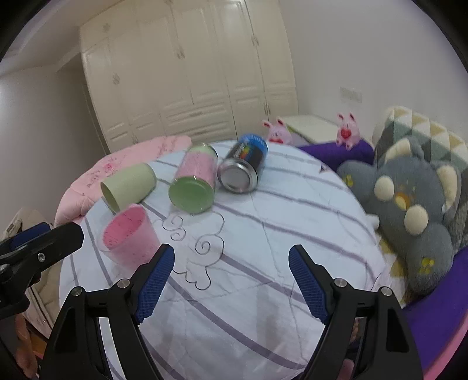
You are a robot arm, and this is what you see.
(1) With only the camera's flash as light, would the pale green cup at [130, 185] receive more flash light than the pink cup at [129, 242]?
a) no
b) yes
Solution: a) no
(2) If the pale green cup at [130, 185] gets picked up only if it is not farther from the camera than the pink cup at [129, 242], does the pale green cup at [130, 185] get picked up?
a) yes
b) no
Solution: b) no
